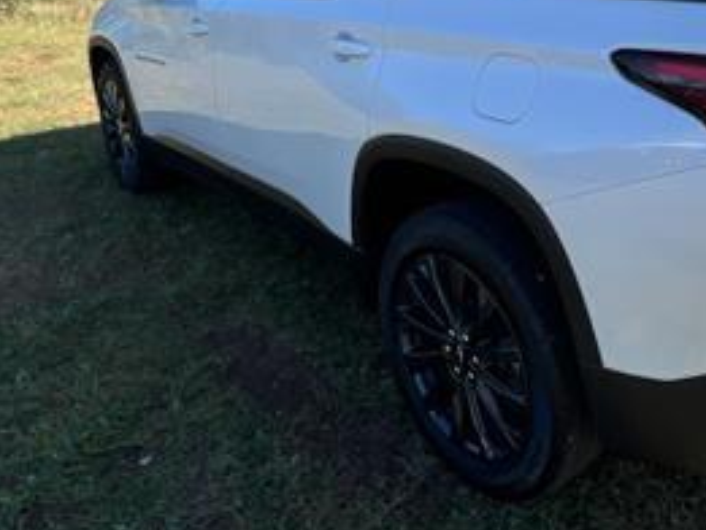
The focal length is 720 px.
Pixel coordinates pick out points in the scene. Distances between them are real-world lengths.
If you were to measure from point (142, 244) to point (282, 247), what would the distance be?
2.52ft

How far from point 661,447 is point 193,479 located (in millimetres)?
1501

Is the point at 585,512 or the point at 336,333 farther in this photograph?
the point at 336,333

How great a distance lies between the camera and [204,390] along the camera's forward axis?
302 cm

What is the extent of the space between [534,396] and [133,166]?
3.65 metres

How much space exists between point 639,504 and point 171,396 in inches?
67.1

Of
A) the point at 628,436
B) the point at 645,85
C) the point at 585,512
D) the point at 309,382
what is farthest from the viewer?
the point at 309,382

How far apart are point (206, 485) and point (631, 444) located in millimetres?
1370

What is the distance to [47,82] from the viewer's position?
927 cm

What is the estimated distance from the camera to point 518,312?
6.15ft

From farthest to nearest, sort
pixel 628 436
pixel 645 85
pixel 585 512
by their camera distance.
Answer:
pixel 585 512 → pixel 628 436 → pixel 645 85

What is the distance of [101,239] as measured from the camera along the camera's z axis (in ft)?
14.6

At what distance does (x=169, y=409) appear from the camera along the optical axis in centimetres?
294

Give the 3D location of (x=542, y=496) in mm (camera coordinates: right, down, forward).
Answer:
(525, 618, 2039)

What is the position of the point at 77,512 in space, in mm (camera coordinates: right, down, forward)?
(-732, 673, 2556)

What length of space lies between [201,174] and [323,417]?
1696 millimetres

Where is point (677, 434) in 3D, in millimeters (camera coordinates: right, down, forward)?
(726, 384, 1590)

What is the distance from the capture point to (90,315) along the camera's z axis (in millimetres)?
3678

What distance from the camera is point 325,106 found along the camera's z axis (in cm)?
258

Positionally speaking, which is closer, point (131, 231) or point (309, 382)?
point (309, 382)

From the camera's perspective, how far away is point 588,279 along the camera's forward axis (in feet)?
5.32

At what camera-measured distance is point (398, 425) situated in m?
2.66

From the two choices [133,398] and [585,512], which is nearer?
[585,512]
